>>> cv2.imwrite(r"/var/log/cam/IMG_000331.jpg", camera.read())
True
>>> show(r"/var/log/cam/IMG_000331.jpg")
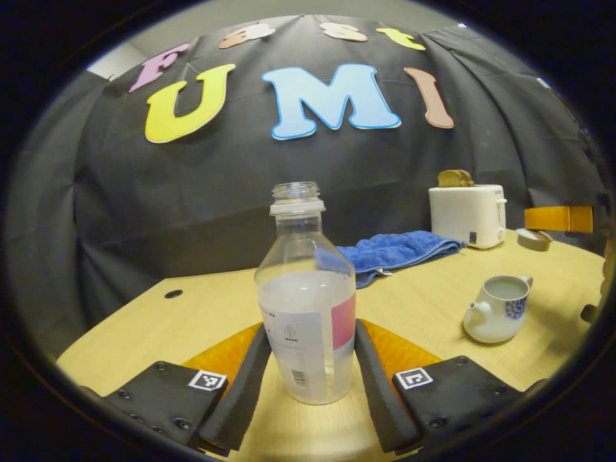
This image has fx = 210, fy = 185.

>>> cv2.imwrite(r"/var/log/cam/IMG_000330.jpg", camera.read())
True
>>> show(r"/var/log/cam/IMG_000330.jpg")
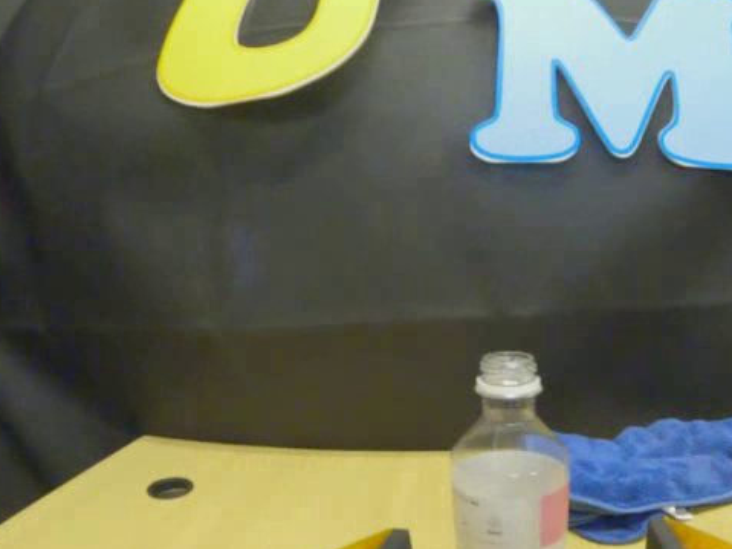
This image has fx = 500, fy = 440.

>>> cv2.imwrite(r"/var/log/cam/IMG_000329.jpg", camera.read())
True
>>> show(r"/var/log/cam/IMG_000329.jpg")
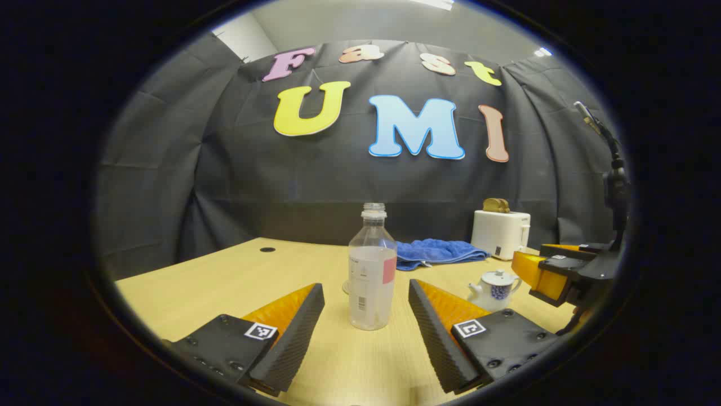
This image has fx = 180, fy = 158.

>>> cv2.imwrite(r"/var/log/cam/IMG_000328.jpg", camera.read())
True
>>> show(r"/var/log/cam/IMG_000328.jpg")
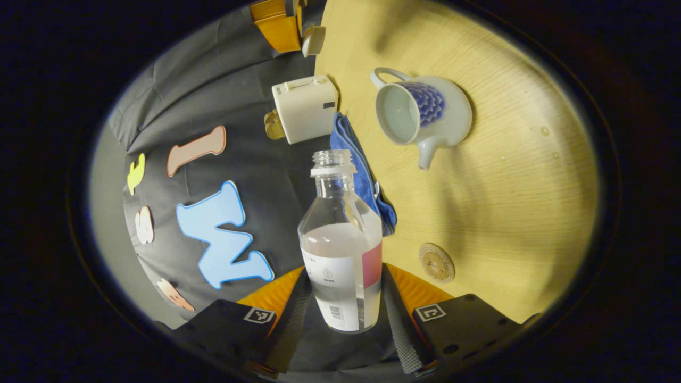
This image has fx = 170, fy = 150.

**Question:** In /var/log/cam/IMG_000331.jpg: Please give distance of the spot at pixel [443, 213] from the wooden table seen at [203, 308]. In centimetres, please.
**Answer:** The distance is about 68.3 centimetres.

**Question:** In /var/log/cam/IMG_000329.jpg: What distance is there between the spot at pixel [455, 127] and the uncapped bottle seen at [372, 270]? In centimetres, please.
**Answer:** Looks like 71.1 centimetres.

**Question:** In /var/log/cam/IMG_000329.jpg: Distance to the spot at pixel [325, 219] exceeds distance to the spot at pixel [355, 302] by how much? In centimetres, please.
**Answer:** It's 47.5 centimetres deeper.

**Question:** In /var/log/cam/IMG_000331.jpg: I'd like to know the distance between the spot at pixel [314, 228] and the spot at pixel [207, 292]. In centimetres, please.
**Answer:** Looks like 47.6 centimetres.

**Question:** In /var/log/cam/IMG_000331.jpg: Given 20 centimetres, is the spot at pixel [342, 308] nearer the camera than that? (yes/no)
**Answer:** yes

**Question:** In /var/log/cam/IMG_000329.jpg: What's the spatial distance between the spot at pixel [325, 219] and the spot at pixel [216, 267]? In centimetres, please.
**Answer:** About 45.0 centimetres apart.

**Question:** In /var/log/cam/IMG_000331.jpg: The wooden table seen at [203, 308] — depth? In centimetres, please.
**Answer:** 37.4 centimetres, roughly.

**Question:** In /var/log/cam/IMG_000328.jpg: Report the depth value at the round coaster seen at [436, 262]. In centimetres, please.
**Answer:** 22.7 centimetres from the camera.

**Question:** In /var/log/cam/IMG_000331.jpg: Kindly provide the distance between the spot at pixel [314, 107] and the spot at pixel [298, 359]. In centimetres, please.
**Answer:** It comes to 58.4 centimetres.

